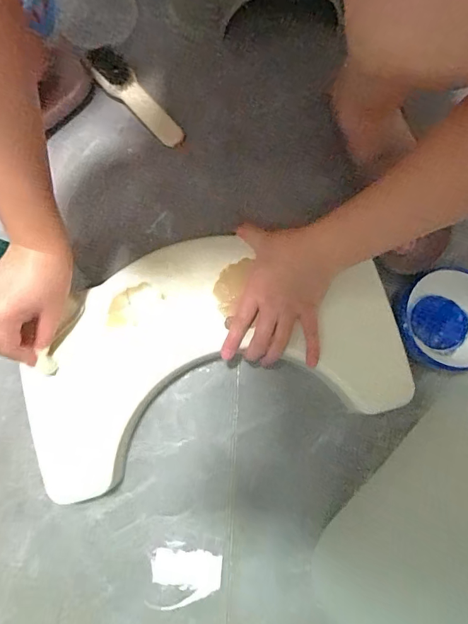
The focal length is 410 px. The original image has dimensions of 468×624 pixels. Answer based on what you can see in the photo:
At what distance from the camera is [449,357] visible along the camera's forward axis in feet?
1.61

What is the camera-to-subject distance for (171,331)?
1.478 feet

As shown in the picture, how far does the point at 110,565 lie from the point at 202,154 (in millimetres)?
504

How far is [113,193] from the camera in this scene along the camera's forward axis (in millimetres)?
537

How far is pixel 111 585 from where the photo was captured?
432 millimetres

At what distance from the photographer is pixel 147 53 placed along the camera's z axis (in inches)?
22.68

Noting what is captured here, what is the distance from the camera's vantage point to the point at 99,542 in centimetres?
44.5

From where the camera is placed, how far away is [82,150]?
533 mm

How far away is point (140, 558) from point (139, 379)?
0.633ft

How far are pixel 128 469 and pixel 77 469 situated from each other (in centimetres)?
6.0

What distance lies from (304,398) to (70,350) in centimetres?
26.7

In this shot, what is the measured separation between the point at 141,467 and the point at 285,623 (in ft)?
0.73

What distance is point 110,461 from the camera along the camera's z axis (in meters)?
0.42

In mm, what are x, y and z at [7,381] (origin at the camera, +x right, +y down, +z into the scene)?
(-267, 82, 486)

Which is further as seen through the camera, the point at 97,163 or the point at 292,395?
the point at 97,163

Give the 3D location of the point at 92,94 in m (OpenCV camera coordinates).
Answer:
(-0.188, -0.288, 0.545)

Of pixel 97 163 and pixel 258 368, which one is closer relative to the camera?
pixel 258 368

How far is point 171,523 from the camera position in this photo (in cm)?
45.2

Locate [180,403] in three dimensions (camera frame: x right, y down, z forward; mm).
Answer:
(-63, 107, 480)
